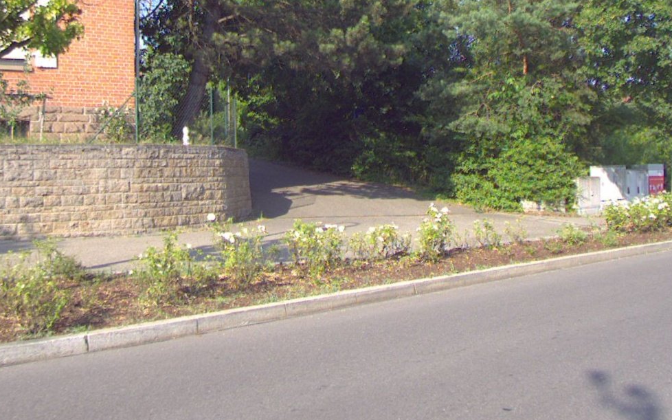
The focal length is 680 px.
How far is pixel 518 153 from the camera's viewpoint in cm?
1953

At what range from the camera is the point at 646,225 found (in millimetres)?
14783

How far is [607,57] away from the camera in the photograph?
18239mm

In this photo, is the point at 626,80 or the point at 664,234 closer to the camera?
the point at 664,234

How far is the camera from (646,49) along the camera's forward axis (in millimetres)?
15818

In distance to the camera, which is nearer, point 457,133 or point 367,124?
point 457,133

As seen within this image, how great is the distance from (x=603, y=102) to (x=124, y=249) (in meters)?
16.5

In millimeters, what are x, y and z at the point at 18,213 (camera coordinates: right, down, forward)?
(-5614, 76, 11502)

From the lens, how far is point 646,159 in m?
25.9

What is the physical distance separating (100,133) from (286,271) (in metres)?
8.62

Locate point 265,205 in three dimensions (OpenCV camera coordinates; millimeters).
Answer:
(-1849, -99, 17619)

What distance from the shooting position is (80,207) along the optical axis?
39.7 feet

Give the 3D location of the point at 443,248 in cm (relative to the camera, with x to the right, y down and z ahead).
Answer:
(152, 52, 1017)

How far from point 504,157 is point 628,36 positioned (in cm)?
469

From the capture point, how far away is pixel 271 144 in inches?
1346

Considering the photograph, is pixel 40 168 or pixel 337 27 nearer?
pixel 40 168

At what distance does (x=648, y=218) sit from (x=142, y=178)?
33.1ft

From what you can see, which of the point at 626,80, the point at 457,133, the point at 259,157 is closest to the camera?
the point at 626,80

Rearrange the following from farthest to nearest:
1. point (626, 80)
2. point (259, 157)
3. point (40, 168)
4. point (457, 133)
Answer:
point (259, 157)
point (457, 133)
point (626, 80)
point (40, 168)

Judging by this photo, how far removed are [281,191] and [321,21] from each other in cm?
558

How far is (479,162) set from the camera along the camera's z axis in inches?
819

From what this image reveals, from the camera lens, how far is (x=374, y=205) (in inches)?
764

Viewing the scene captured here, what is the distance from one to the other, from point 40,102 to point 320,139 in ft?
48.7
